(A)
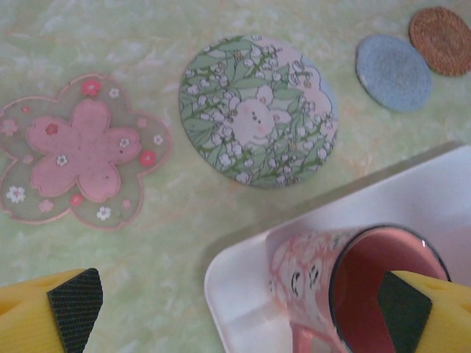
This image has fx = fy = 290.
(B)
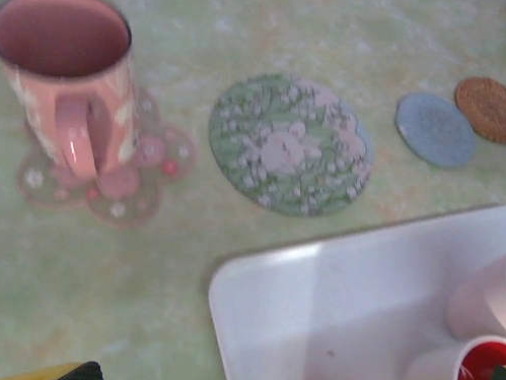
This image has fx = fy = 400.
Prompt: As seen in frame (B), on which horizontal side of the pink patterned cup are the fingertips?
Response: right

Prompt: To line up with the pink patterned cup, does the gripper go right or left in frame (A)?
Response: right

